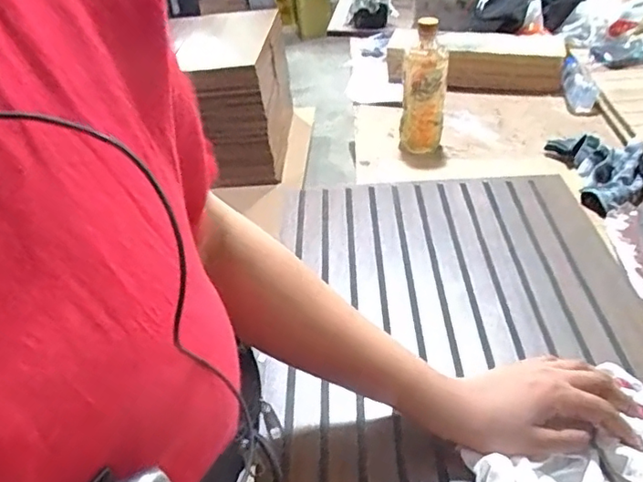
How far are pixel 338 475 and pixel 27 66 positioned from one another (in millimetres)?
383

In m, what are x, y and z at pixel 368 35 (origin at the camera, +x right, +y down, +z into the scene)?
(0.119, -0.524, 1.427)

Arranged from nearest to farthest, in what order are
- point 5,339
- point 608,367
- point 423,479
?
point 5,339
point 423,479
point 608,367

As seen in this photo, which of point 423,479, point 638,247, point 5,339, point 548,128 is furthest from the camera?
point 548,128

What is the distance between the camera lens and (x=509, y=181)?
2.673ft

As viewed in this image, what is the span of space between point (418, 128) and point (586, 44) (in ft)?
1.67

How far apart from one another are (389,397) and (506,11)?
3.538 feet

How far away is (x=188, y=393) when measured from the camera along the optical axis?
20.9 centimetres

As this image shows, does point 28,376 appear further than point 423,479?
No

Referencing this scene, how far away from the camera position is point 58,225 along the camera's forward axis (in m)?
0.18

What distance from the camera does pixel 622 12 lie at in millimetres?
1115

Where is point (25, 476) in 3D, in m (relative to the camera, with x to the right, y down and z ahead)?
(-0.083, 0.067, 0.163)

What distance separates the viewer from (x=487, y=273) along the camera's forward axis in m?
0.66

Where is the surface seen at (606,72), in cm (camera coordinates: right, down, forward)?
(55.8, -33.0, 107.5)

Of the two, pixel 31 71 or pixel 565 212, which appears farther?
pixel 565 212

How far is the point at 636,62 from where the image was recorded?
43.42 inches

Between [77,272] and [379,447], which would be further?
[379,447]

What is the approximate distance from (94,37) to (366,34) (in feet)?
4.34

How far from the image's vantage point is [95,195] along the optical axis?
0.625 feet

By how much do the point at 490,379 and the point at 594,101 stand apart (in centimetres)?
77.1

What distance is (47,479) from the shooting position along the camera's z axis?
0.17m

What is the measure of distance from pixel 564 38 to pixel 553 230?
672 millimetres

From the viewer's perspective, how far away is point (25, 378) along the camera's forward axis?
0.531 ft
